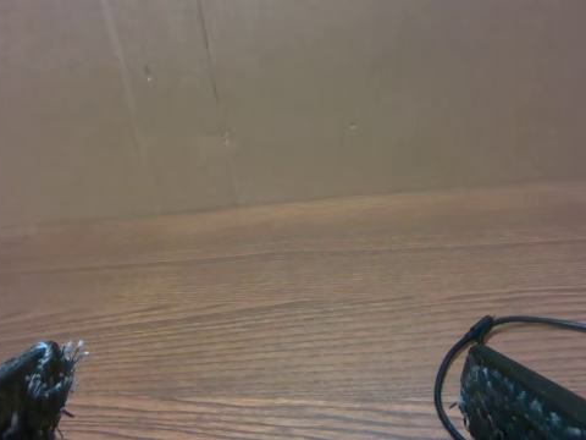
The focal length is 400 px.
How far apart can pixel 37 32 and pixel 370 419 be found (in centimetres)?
66.8

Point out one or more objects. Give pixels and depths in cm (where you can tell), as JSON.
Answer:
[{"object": "cables", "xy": [549, 323]}, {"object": "brown cardboard wall", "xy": [275, 98], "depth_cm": 58.0}]

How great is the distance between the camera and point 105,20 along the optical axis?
1.805 feet

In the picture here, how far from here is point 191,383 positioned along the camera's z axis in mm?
331

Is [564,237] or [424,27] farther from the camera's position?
[424,27]

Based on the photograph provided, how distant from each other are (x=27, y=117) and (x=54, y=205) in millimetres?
158

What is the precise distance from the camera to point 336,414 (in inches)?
11.37

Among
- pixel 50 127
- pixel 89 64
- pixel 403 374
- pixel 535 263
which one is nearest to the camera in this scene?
pixel 403 374

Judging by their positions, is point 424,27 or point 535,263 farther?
point 424,27

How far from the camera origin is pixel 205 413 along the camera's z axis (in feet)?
0.99

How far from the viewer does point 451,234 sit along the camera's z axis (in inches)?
19.45

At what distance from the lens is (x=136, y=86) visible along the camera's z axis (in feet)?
1.93

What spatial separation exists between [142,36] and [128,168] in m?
0.21

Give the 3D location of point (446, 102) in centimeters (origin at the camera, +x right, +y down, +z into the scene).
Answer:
(21.3, -16.5, 56.4)

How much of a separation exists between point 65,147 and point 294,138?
38.5 cm

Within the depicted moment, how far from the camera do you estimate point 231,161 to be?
2.061ft

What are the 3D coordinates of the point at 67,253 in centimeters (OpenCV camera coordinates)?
(-34.3, 5.1, 58.2)

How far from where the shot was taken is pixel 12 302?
47.6 cm
